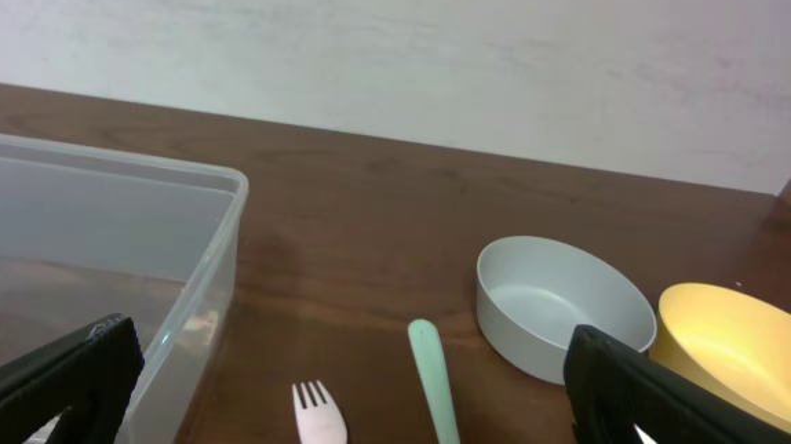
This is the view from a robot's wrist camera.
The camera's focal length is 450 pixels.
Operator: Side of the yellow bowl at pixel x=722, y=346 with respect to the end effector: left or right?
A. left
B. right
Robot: B
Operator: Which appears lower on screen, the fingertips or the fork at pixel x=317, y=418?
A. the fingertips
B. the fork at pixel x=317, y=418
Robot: B
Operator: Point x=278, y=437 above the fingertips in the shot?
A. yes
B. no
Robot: B
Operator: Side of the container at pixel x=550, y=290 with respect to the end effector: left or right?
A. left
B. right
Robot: B
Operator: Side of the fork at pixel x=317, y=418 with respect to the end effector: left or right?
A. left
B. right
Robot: A
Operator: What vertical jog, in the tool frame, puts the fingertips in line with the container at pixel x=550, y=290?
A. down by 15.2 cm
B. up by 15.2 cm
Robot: A
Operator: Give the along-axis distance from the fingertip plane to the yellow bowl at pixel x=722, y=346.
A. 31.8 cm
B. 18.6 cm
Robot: B
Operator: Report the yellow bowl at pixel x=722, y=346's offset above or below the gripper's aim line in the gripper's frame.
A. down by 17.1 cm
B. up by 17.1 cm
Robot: A
